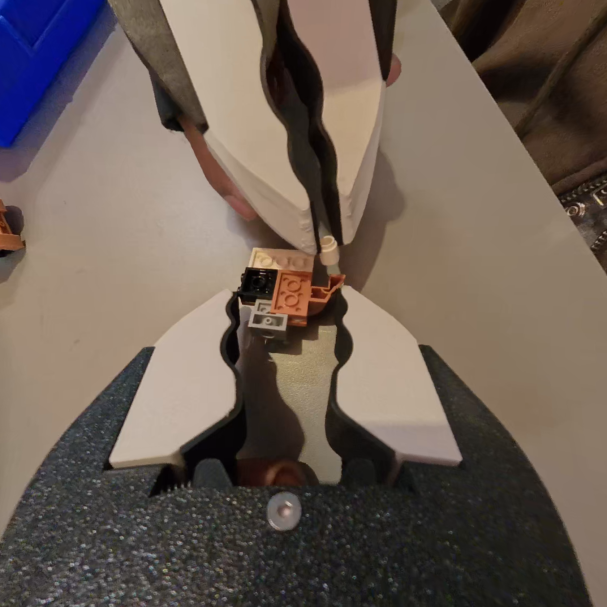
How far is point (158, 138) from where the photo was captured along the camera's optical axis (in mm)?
198

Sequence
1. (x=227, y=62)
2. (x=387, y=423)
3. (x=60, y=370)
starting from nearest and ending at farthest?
(x=387, y=423), (x=227, y=62), (x=60, y=370)

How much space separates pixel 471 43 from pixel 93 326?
0.32m

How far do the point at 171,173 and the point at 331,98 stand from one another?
0.13 m

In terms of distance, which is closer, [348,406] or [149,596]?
[149,596]

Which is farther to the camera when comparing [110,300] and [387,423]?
[110,300]

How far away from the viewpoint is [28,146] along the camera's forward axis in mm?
204

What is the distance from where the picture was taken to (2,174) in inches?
7.80

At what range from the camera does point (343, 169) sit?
10.4cm

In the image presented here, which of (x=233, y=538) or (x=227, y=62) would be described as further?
(x=227, y=62)

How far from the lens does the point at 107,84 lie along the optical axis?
0.22 metres

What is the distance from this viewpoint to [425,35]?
0.21m

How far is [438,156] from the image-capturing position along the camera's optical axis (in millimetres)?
177

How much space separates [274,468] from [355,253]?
0.11 m

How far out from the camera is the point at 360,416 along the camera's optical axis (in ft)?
0.23

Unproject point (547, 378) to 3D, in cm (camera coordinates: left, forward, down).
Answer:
(-10.8, 13.5, 3.4)

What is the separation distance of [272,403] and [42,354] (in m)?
0.13

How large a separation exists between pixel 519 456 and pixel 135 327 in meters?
0.17

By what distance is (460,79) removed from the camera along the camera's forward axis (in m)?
0.19

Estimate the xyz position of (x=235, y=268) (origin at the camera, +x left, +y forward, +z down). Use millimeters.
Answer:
(39, 163, -19)

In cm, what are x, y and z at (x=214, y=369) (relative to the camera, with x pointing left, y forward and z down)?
(2.6, 8.2, 1.9)

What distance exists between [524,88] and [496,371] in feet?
0.54

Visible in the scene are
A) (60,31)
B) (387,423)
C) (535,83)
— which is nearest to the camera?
(387,423)
